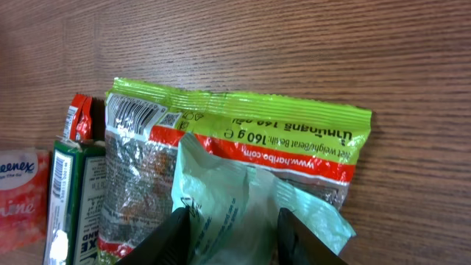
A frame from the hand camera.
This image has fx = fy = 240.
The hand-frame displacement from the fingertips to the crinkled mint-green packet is 1 millimeter to the right, 11 millimeters up and 2 millimeters forward.
